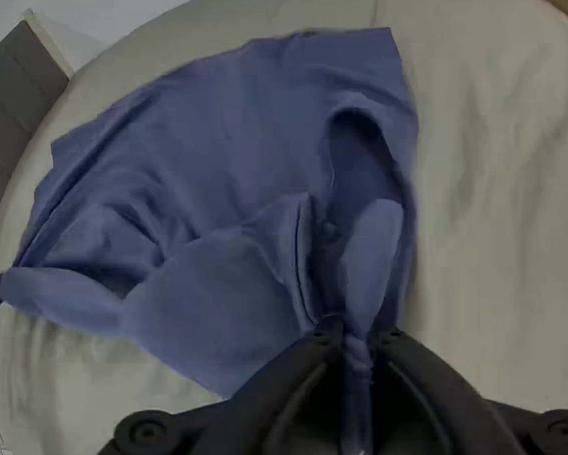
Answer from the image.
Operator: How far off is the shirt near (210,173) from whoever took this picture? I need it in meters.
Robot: Approximately 0.239 meters.
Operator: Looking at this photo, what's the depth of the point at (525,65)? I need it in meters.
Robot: 0.189 meters or so.
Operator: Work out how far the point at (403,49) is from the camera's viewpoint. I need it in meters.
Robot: It's roughly 0.252 meters from the lens.
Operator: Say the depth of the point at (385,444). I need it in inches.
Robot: Close to 3.0 inches.
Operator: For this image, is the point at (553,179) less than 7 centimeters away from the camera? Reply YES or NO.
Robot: NO
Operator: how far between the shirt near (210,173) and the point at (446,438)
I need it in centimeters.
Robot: About 23.7 centimeters, straight-line.
